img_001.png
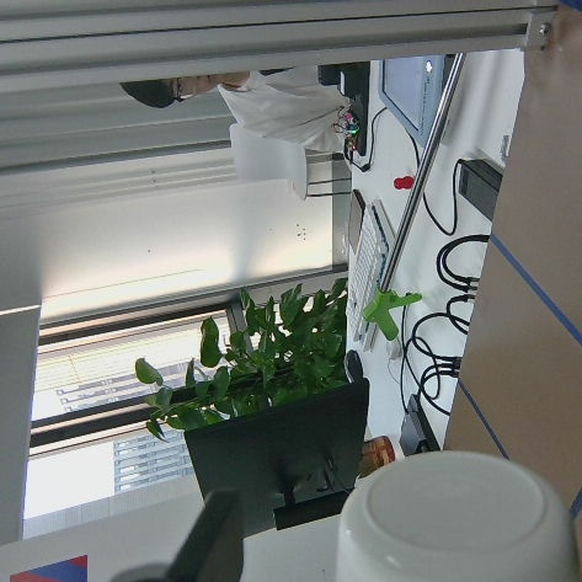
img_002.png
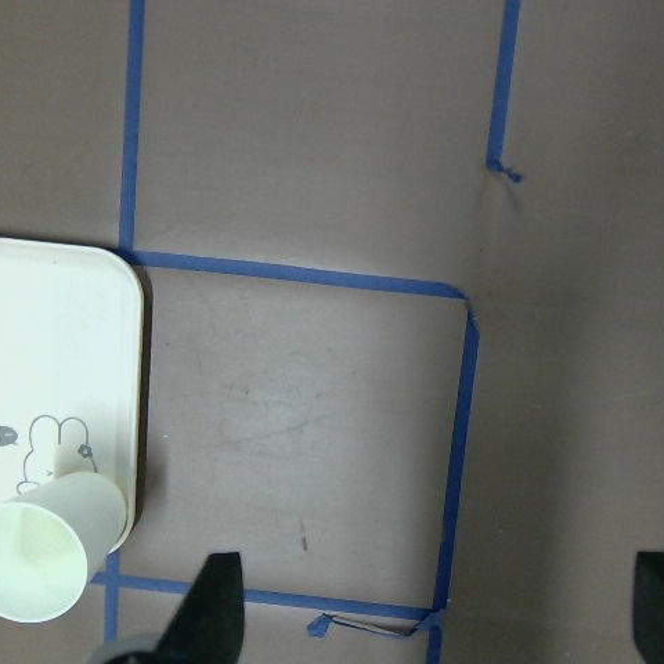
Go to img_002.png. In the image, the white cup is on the left.
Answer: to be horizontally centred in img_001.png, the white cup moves left.
